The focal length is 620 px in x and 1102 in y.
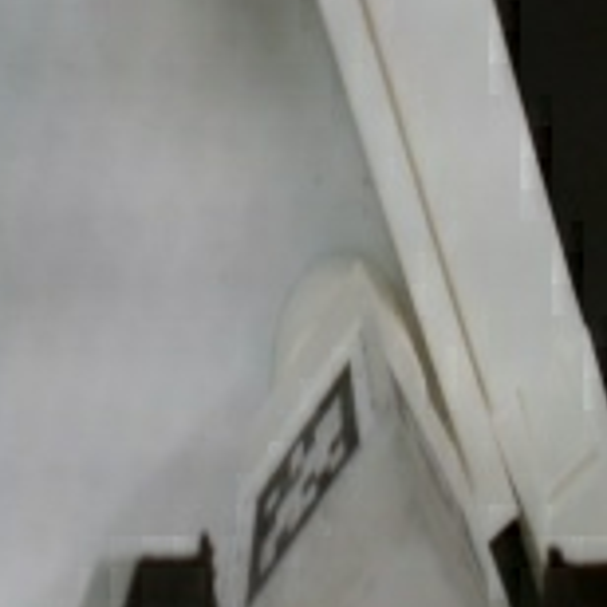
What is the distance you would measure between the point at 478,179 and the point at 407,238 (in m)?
0.015

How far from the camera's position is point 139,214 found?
143 millimetres

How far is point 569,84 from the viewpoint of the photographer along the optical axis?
0.143 meters

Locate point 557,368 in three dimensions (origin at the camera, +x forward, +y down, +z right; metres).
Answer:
(0.123, 0.007, 0.051)

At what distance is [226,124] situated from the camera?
0.140 metres

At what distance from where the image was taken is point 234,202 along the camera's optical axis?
0.468 feet

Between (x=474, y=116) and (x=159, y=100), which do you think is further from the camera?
(x=159, y=100)

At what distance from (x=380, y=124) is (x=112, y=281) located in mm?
67

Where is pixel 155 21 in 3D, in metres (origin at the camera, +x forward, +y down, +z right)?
(0.136, -0.034, -0.032)

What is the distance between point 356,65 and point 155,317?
6.1 cm

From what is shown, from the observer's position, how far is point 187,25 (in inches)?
5.38

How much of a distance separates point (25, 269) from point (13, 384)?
1.6 centimetres

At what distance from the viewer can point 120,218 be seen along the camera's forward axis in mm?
143

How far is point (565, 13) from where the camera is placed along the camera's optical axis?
140 millimetres

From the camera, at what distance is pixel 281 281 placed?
146 mm

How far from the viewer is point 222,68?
0.138 meters

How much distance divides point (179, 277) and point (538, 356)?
0.079 m

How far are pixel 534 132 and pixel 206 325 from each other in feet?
0.266

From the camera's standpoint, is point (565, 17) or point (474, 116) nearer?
point (474, 116)

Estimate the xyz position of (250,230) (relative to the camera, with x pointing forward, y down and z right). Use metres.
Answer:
(0.144, -0.009, -0.012)
